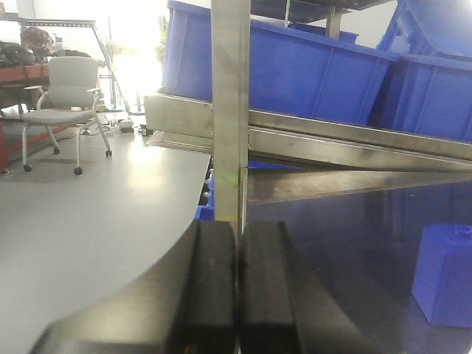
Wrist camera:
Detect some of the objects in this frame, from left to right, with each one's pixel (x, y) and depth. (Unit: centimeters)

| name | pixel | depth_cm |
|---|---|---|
| gray office chair | [72, 89] | 273.7 |
| metal post | [230, 20] | 57.7 |
| blue plastic box | [251, 164] | 68.0 |
| large blue plastic bin | [296, 72] | 72.5 |
| metal post | [334, 18] | 145.1 |
| blue plastic box | [424, 95] | 69.9 |
| large blue plastic bin | [439, 28] | 92.9 |
| blue plastic box | [442, 288] | 28.5 |

